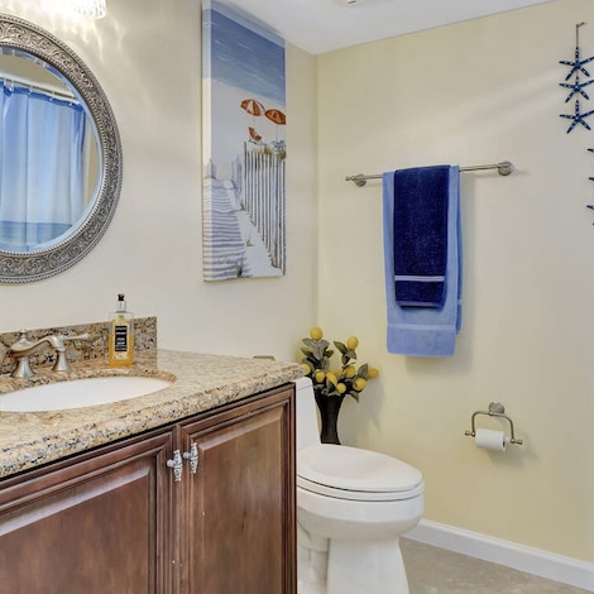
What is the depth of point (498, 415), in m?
2.535
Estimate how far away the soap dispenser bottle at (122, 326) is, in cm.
178.9
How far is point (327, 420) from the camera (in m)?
2.855
